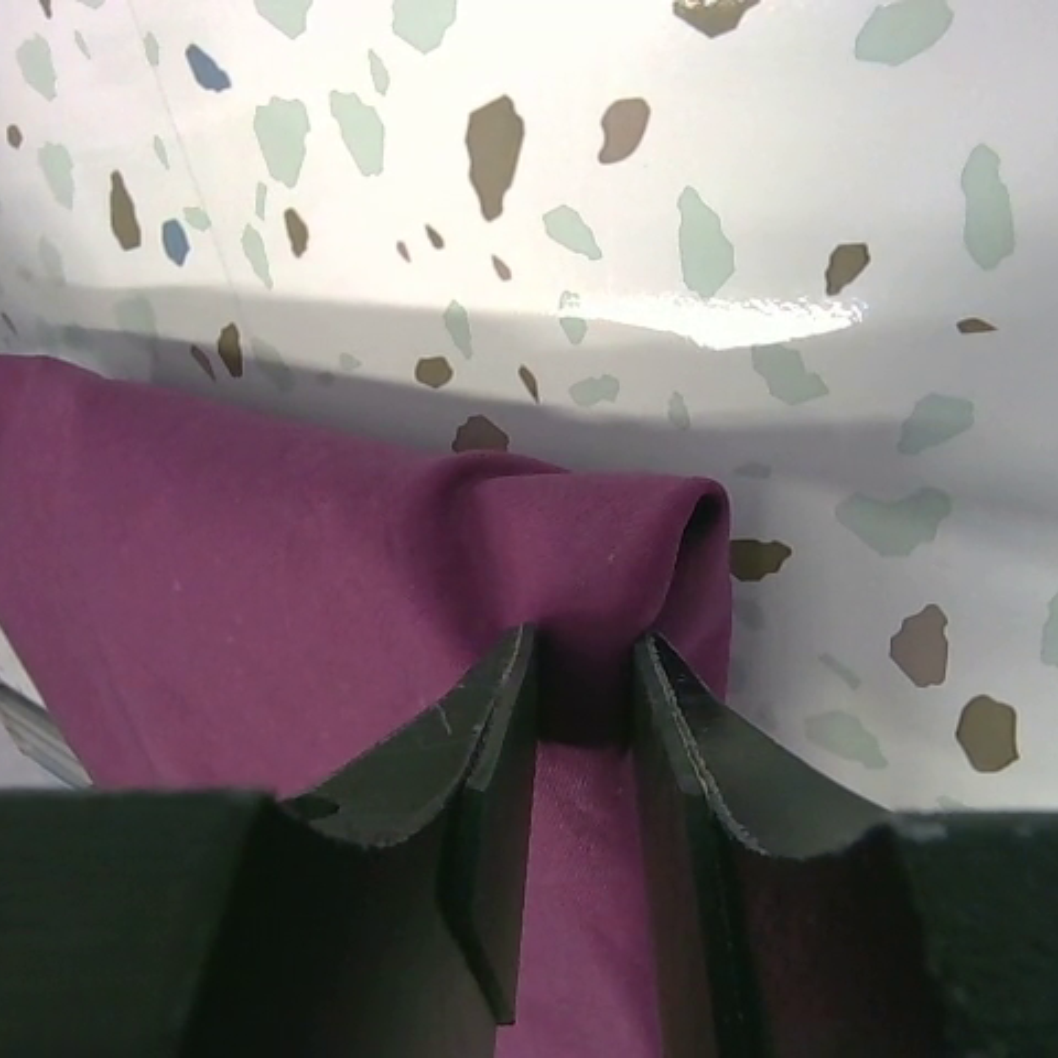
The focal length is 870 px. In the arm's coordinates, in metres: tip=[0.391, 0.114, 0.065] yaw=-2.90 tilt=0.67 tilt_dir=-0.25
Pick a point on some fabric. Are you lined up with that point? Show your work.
Fabric: at (232, 594)
Spot straight below the gripper: (582, 647)
Error right in the image ≈ -0.091 m
Error up in the image ≈ -0.021 m, after correcting for the viewing angle (in raw pixels, the point is above the landing spot)
Image right, in the arm's axes = (cos(yaw), sin(yaw)) = (cos(-2.90), sin(-2.90)) = (-0.971, -0.239)
Image up, in the arm's axes = (-sin(yaw), cos(yaw)) = (0.239, -0.971)
Move = error right × image right + error up × image up = -0.091 × (-0.971, -0.239) + (-0.021) × (0.239, -0.971) = (0.083, 0.042) m
New position = tip + move = (0.391, 0.114) + (0.083, 0.042) = (0.474, 0.156) m
Length of the move = √(0.083² + 0.042²) = 0.093 m
Lined up (within 0.02 m)? 0.093 ≥ 0.02, so no
